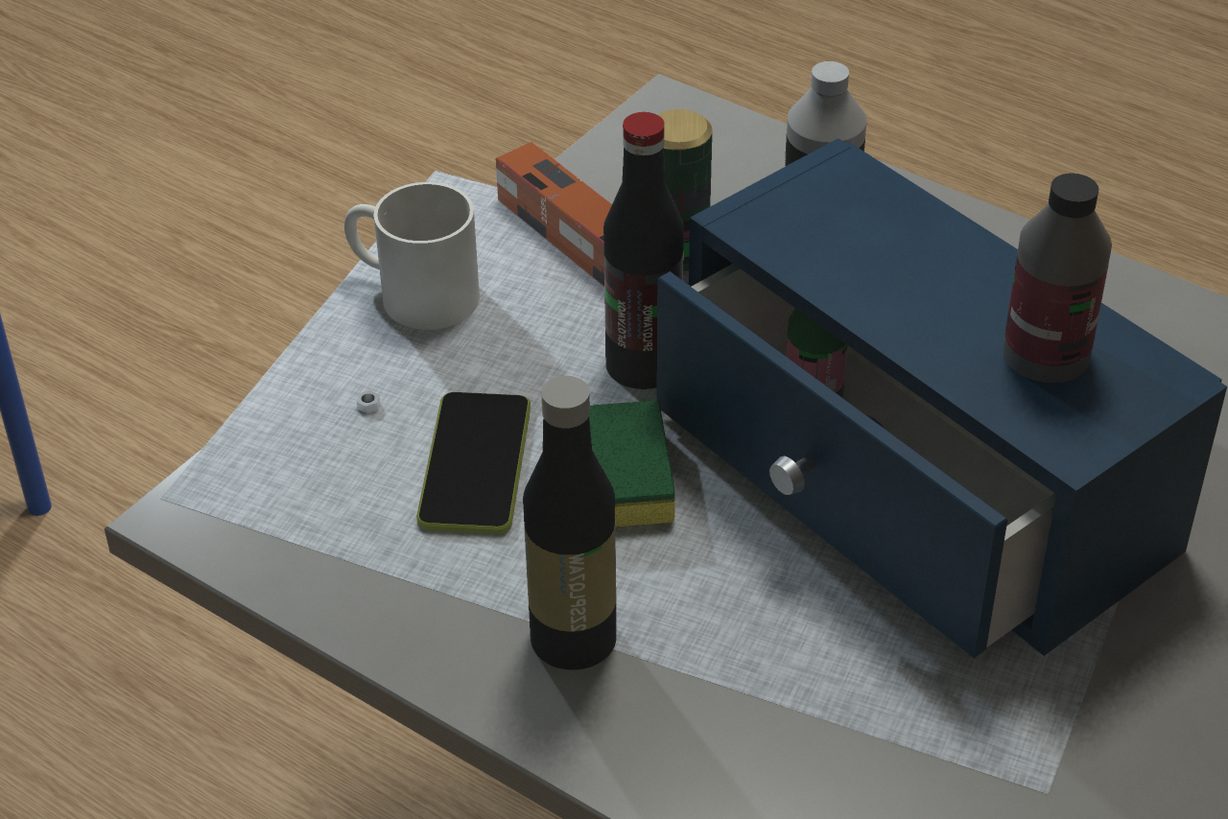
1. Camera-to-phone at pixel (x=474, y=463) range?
5 feet
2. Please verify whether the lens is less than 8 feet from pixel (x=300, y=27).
no
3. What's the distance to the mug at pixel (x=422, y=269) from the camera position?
6 feet
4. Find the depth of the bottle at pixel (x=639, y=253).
5 feet
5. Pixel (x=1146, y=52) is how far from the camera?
11 feet
